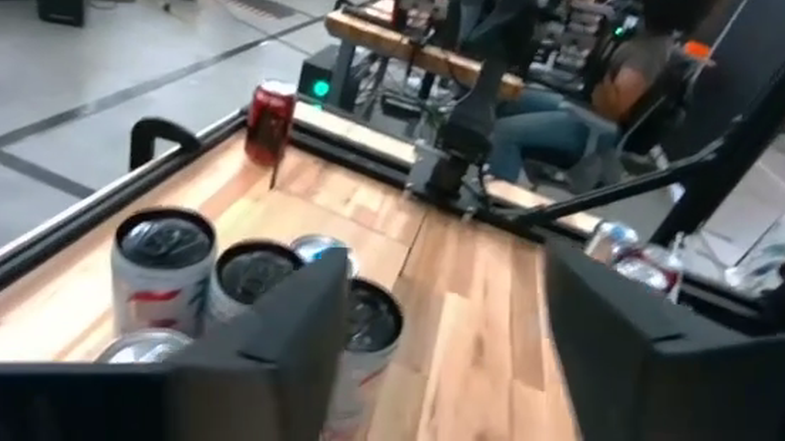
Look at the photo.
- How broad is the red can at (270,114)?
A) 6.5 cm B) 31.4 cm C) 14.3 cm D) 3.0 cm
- A) 6.5 cm
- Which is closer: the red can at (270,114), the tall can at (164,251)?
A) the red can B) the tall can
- B) the tall can
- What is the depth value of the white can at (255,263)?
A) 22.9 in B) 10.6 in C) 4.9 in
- B) 10.6 in
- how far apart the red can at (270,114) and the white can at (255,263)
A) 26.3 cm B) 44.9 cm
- B) 44.9 cm
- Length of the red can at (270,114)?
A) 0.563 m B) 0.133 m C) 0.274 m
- B) 0.133 m
